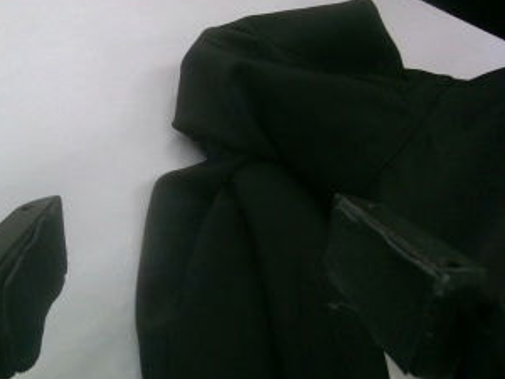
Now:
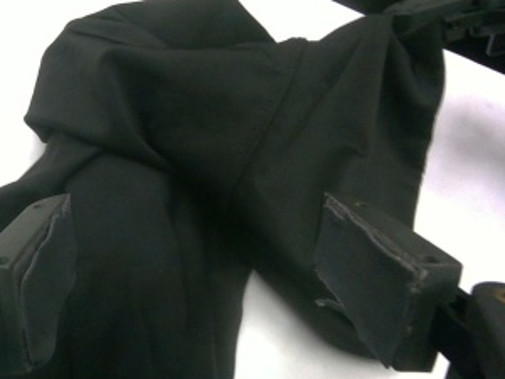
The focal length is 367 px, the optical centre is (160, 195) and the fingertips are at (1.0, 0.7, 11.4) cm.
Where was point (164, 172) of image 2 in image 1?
[300, 181]
